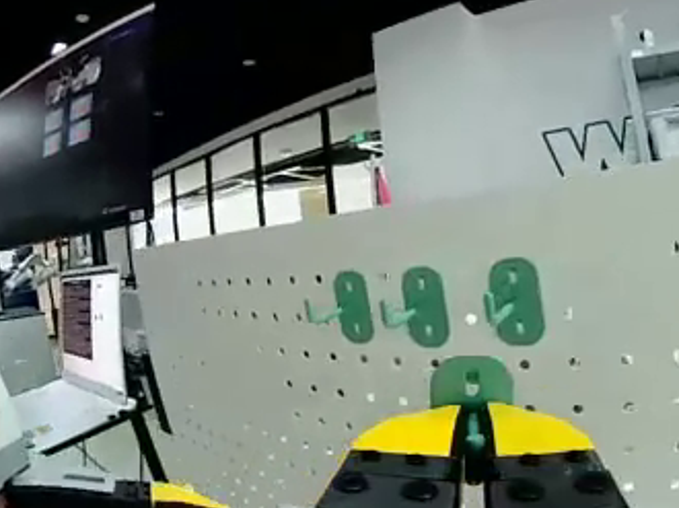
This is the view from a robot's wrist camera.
Taking depth into account, the green hook at (472, 383) and the surface at (336, 93) are 409.7cm apart.
From the surface at (638, 449) to the surface at (548, 204) it is 13.7cm.
The surface at (110, 157) has a depth from the camera of 63.0cm.
